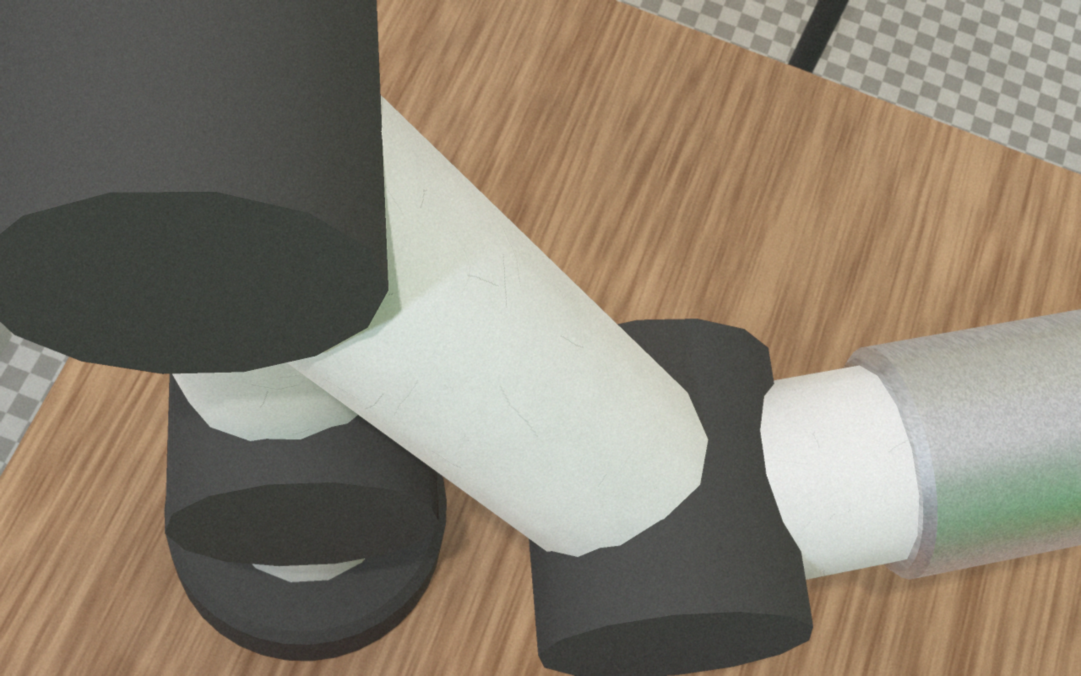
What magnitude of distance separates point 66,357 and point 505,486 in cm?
120.3

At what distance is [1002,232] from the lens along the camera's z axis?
67.7cm

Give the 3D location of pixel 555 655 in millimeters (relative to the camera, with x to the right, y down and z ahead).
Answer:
(4, 91, 415)

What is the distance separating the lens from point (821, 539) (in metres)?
0.42

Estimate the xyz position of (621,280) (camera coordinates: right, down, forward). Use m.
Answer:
(0.036, -0.025, 0.640)

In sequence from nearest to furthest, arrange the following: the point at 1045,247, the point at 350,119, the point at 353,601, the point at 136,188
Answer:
the point at 136,188 < the point at 350,119 < the point at 353,601 < the point at 1045,247

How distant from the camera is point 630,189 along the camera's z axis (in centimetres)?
66.1

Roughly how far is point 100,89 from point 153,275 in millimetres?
38

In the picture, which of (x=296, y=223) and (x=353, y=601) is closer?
(x=296, y=223)

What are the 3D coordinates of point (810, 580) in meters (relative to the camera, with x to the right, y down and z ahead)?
(0.111, 0.099, 0.592)

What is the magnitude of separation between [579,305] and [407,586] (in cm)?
20.4

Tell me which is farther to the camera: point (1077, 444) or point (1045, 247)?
point (1045, 247)

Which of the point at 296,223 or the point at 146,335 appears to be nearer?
the point at 296,223

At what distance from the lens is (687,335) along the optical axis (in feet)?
1.37

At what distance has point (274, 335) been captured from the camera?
309mm

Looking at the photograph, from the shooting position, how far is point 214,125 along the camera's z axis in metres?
0.26

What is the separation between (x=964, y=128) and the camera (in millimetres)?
1750

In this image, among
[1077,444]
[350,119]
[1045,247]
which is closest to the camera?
[350,119]

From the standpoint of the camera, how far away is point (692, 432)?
0.40m

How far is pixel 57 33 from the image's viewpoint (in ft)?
0.89

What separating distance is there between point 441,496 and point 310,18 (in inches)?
11.64

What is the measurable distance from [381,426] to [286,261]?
0.285 ft

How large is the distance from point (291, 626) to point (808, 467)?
21.0 cm
